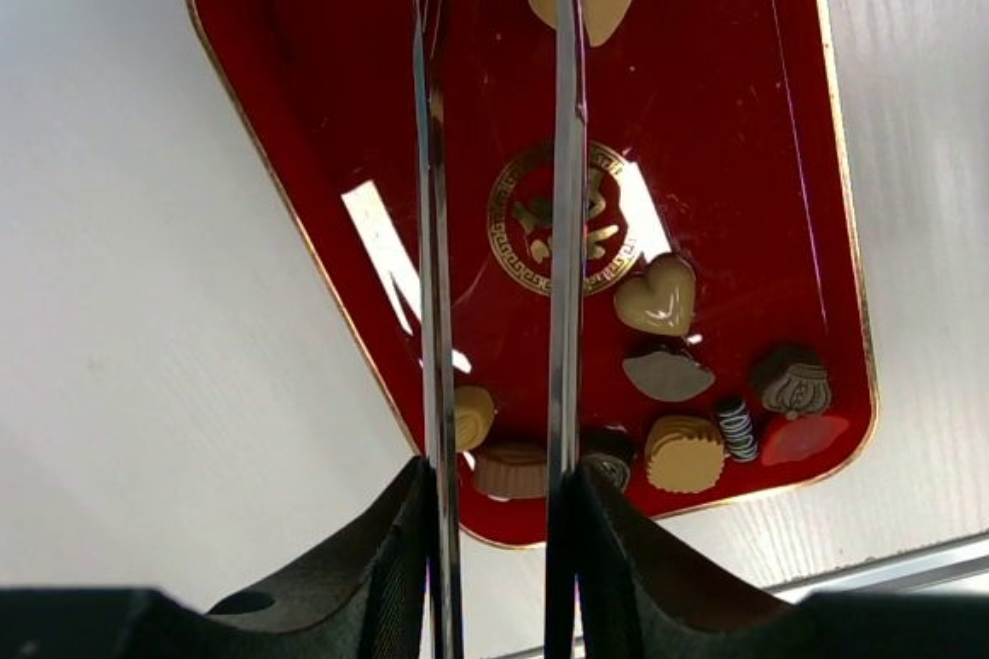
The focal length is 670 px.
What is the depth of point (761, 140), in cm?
21.2
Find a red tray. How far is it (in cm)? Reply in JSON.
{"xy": [710, 86], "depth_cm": 20.5}
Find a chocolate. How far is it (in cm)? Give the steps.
Location: (790, 379)
Opposite edges: (752, 387), (828, 375)
Apparent size = sqrt((828 - 752)^2 + (387 - 375)^2) = 77 px
True size: about 2.6 cm
Distance from the camera = focal length * true size / apparent size = 670 * 2.6 / 77 = 22.6 cm
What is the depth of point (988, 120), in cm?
20.4
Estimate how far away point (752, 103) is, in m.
0.206
